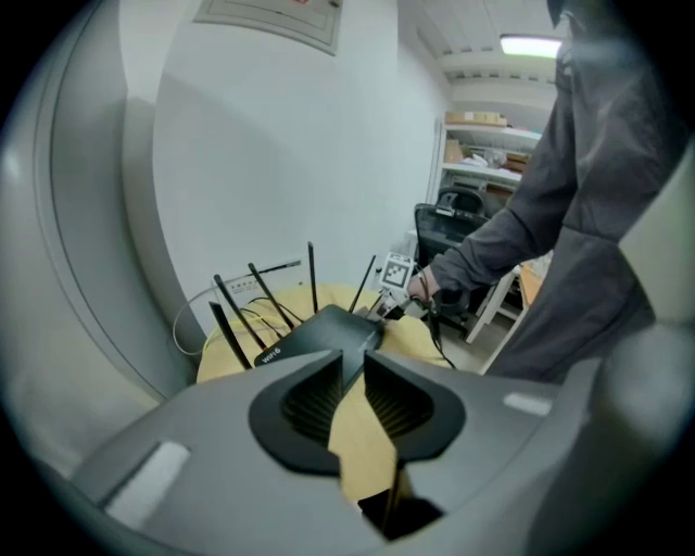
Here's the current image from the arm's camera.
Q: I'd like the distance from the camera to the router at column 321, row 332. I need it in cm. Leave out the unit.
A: 35.1
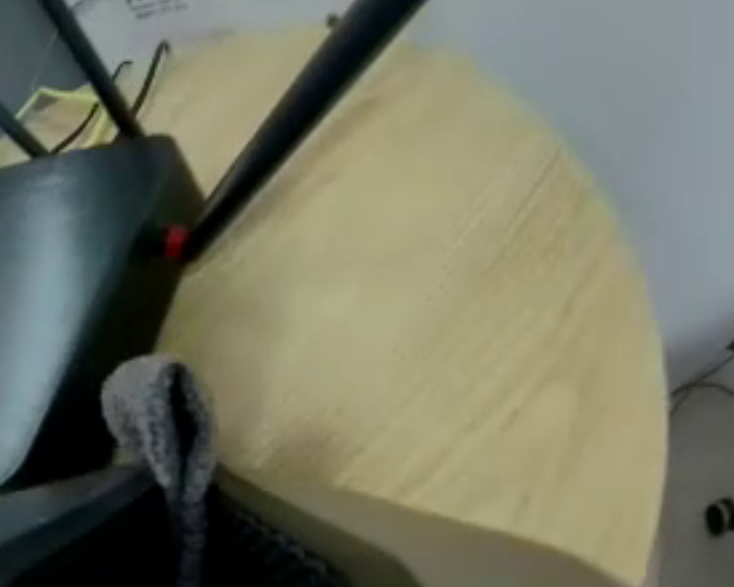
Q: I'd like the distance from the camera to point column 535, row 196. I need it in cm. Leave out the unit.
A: 18.1
